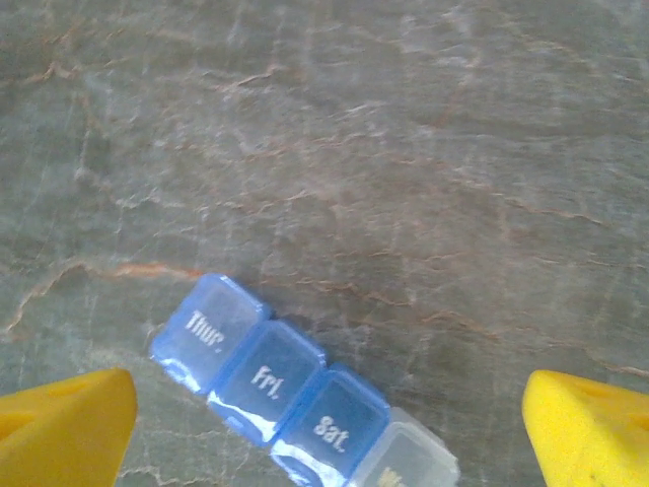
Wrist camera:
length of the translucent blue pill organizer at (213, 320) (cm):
4.1
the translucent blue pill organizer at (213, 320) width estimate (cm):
2.7
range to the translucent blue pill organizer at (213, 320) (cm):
14.4
